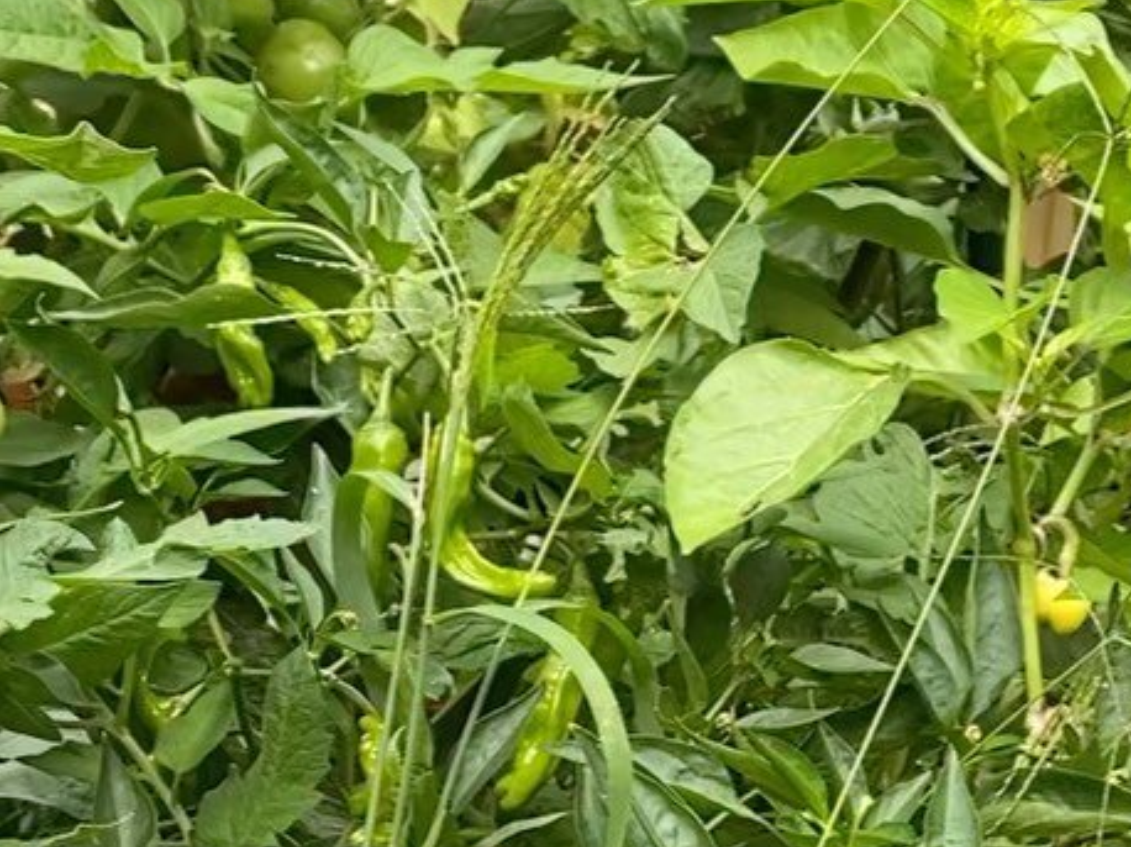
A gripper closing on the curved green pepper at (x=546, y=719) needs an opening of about two centimetres.
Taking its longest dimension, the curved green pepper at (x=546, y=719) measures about nine centimetres.
